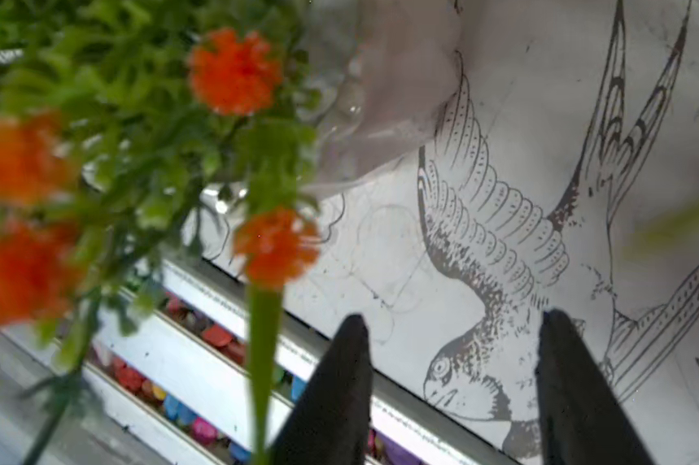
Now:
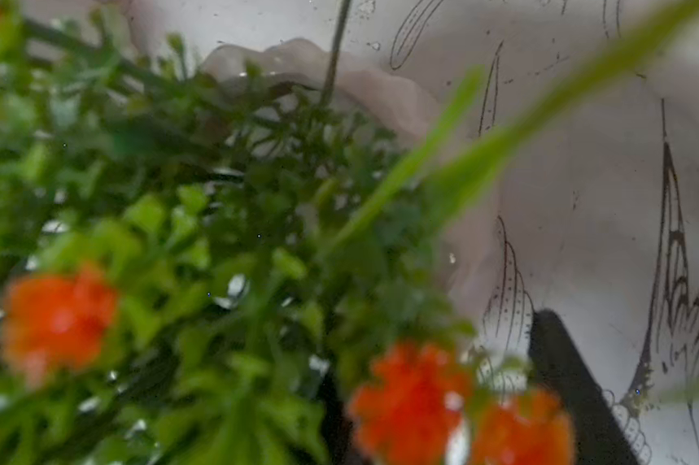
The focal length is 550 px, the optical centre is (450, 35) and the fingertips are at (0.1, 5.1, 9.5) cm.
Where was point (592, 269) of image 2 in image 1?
[537, 103]
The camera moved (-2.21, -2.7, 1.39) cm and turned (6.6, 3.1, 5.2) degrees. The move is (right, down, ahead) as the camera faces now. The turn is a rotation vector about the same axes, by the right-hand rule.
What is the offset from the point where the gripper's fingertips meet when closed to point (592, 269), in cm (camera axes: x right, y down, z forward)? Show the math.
Same point in image 1: (537, 103)
Lens distortion: small, but non-square pixels can throw off triangulation
Depth by eye ≈ 17.2 cm
Right of the camera ≈ 4.5 cm
Down from the camera ≈ 6.9 cm
Offset = (right, down, depth) - fingertips = (4.5, 6.9, 17.2) - (0.1, 5.1, 9.5) = (4.4, 1.8, 7.7) cm
Between the fingers? no
